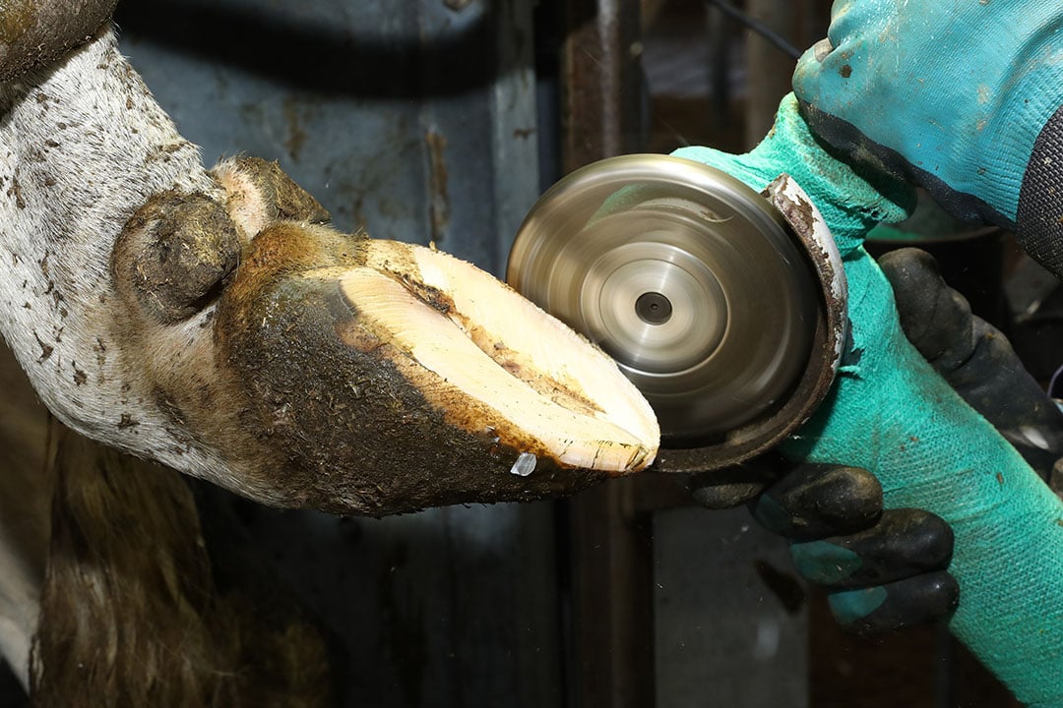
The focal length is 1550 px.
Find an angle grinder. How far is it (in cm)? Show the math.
Pixel: (694, 295)
Edges: (557, 184), (819, 400)
Size in the image = sqrt((819 - 557)**2 + (400 - 184)**2) = 340 px
Physical size ~ 12.5 cm
Distance = focal length * physical size / size in the image = 1550 * 12.5 / 340 = 57.0 cm
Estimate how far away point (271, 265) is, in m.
0.481
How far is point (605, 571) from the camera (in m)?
0.832
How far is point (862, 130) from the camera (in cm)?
54.7
